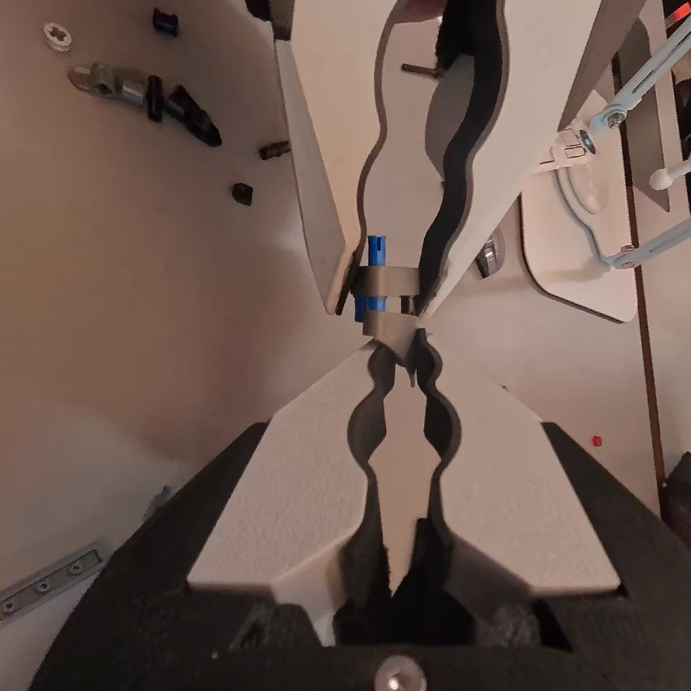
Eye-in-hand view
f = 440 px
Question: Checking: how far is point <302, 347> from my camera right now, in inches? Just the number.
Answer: 7.9

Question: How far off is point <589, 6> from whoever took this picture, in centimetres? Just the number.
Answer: 10.3

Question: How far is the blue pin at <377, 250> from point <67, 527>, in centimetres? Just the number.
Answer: 12.8

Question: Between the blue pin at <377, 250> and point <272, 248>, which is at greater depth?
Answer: point <272, 248>

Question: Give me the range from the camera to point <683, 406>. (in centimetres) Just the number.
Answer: 40.7

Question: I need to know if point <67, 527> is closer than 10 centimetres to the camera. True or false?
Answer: false

